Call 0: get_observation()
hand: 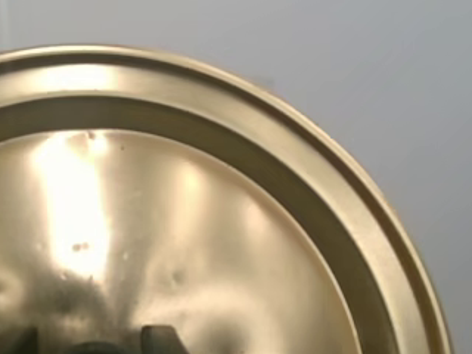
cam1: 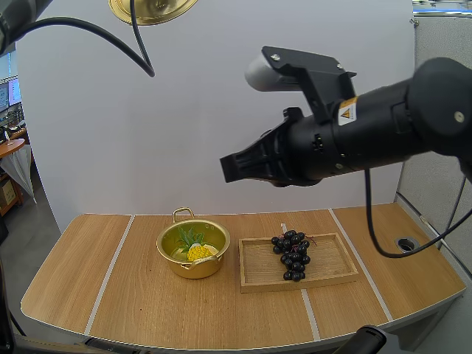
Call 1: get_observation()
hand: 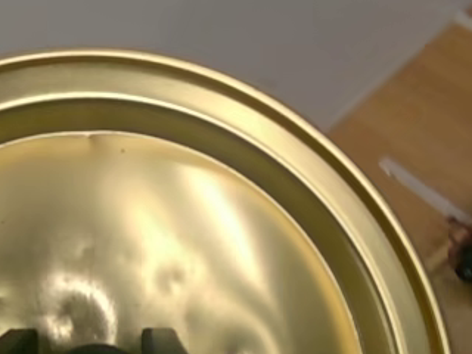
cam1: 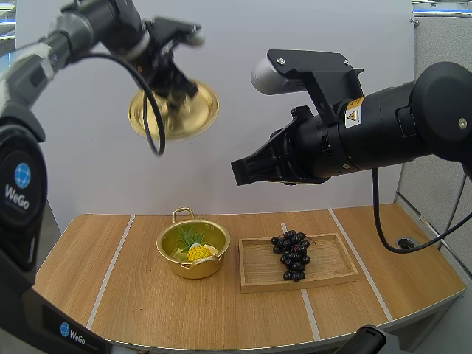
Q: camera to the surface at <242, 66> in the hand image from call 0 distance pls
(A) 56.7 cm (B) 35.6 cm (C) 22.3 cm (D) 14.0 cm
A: (B)
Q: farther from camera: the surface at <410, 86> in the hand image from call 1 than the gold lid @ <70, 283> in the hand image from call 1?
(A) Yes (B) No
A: (A)
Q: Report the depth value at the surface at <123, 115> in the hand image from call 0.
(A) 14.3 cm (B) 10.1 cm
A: (A)
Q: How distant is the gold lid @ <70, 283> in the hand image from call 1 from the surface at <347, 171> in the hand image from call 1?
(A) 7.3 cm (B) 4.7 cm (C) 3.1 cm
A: (A)
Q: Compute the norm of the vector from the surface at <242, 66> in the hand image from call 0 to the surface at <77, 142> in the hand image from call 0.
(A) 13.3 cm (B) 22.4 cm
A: (B)
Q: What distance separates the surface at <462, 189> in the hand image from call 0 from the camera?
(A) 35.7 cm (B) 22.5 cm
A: (A)
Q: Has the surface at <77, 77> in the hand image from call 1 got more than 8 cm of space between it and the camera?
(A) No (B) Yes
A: (B)
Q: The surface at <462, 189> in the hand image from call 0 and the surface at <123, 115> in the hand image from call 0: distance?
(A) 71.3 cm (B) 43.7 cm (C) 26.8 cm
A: (C)
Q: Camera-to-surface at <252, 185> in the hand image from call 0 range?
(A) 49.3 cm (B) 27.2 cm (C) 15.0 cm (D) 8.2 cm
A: (C)
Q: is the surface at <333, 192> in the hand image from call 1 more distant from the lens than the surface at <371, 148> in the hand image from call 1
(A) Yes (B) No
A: (B)
